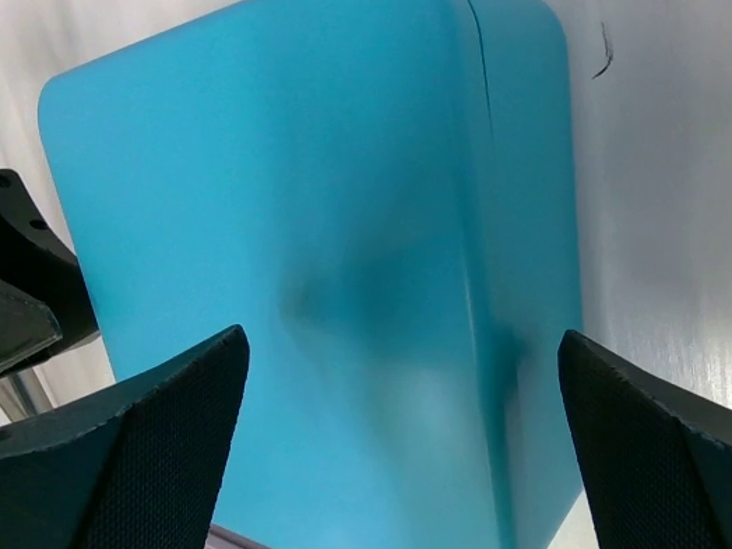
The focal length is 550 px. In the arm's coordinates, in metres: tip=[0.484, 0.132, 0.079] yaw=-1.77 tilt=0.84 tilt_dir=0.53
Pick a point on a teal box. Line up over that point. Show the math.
Teal box: at (327, 165)
Where the gripper would land: (401, 343)
Error right in the image ≈ -0.017 m
Error up in the image ≈ 0.047 m
Image right, in the arm's axes = (cos(yaw), sin(yaw)) = (cos(-1.77), sin(-1.77)) = (-0.198, -0.980)
Image up, in the arm's axes = (-sin(yaw), cos(yaw)) = (0.980, -0.198)
Move = error right · image right + error up · image up = -0.017 · (-0.198, -0.980) + 0.047 · (0.980, -0.198) = (0.049, 0.007) m
Target = tip + move = (0.484, 0.132) + (0.049, 0.007) = (0.533, 0.139) m
Distance to move = √(0.049² + 0.007²) = 0.049 m
Lined up to begin with (within 0.02 m)? 0.049 ≥ 0.02, so no
